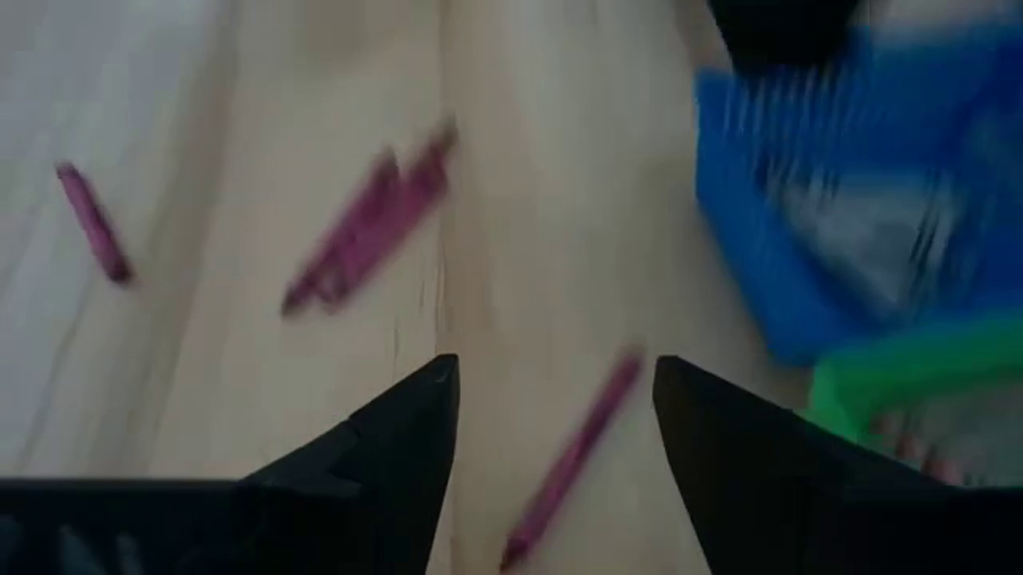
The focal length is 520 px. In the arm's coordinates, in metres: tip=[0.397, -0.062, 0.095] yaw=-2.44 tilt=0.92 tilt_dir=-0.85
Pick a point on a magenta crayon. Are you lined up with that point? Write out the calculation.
Magenta crayon: pixel (528, 534)
Going straight down, the gripper lands at: (550, 481)
Gap right in the image: about -0.008 m
Gap up in the image: about -0.017 m
Image right, in the arm's axes = (cos(yaw), sin(yaw)) = (cos(-2.44), sin(-2.44)) = (-0.764, -0.645)
Image up, in the arm's axes = (-sin(yaw), cos(yaw)) = (0.645, -0.764)
Move = gap right * image right + gap up * image up = -0.008 * (-0.764, -0.645) + (-0.017) * (0.645, -0.764) = (-0.005, 0.018) m
Target = tip + move = (0.397, -0.062) + (-0.005, 0.018) = (0.392, -0.044) m
Distance to move = sqrt((-0.005)^2 + 0.018^2) = 0.019 m
Lined up (within 0.02 m)? 0.019 < 0.02, so yes
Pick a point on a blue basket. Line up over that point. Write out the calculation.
Blue basket: pixel (875, 114)
Going straight down, the gripper lands at: (550, 481)
Gap right in the image: about 0.145 m
Gap up in the image: about 0.143 m
Image right, in the arm's axes = (cos(yaw), sin(yaw)) = (cos(-2.44), sin(-2.44)) = (-0.764, -0.645)
Image up, in the arm's axes = (-sin(yaw), cos(yaw)) = (0.645, -0.764)
Move = gap right * image right + gap up * image up = 0.145 * (-0.764, -0.645) + 0.143 * (0.645, -0.764) = (-0.019, -0.203) m
Target = tip + move = (0.397, -0.062) + (-0.019, -0.203) = (0.378, -0.265) m
Distance to move = sqrt((-0.019)^2 + (-0.203)^2) = 0.204 m
Lined up before the move (within 0.02 m)? 0.204 >= 0.02, so no
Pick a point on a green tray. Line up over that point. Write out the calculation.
Green tray: pixel (886, 374)
Going straight down, the gripper lands at: (550, 481)
Gap right in the image: about 0.094 m
Gap up in the image: about 0.016 m
Image right, in the arm's axes = (cos(yaw), sin(yaw)) = (cos(-2.44), sin(-2.44)) = (-0.764, -0.645)
Image up, in the arm's axes = (-sin(yaw), cos(yaw)) = (0.645, -0.764)
Move = gap right * image right + gap up * image up = 0.094 * (-0.764, -0.645) + 0.016 * (0.645, -0.764) = (-0.061, -0.073) m
Target = tip + move = (0.397, -0.062) + (-0.061, -0.073) = (0.336, -0.135) m
Distance to move = sqrt((-0.061)^2 + (-0.073)^2) = 0.095 m
Lined up before the move (within 0.02 m)? 0.095 >= 0.02, so no
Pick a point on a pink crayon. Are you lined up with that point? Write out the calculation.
Pink crayon: pixel (87, 208)
Going straight down, the gripper lands at: (550, 481)
Gap right in the image: about -0.218 m
Gap up in the image: about 0.123 m
Image right, in the arm's axes = (cos(yaw), sin(yaw)) = (cos(-2.44), sin(-2.44)) = (-0.764, -0.645)
Image up, in the arm's axes = (-sin(yaw), cos(yaw)) = (0.645, -0.764)
Move = gap right * image right + gap up * image up = -0.218 * (-0.764, -0.645) + 0.123 * (0.645, -0.764) = (0.246, 0.047) m
Target = tip + move = (0.397, -0.062) + (0.246, 0.047) = (0.643, -0.015) m
Distance to move = sqrt(0.246^2 + 0.047^2) = 0.250 m
Lined up (within 0.02 m)? 0.250 >= 0.02, so no
